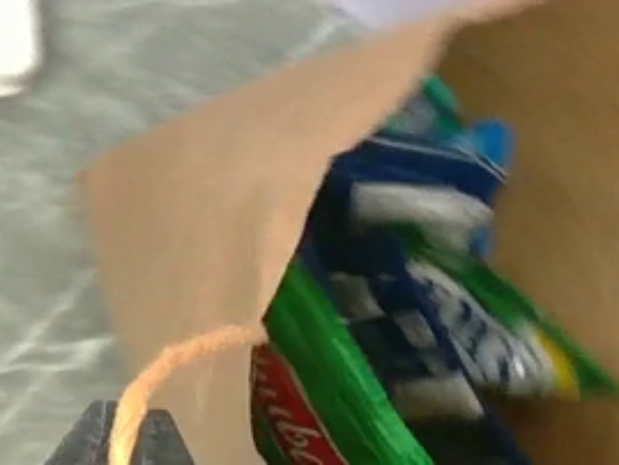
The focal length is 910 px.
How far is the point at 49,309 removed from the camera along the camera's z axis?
0.464 meters

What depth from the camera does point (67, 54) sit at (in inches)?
19.64

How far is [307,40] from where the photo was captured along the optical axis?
589 millimetres

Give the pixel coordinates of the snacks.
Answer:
(424, 318)

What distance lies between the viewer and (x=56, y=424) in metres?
0.454

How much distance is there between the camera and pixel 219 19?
21.93 inches

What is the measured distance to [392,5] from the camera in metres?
0.593

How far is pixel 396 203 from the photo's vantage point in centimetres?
41.6
